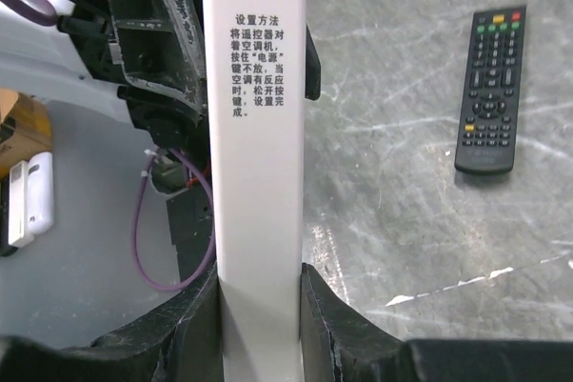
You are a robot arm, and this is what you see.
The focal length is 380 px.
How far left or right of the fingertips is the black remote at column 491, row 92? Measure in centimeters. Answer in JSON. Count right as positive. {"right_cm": 20.6}
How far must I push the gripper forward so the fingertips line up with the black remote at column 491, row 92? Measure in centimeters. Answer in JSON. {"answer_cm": 23.9}
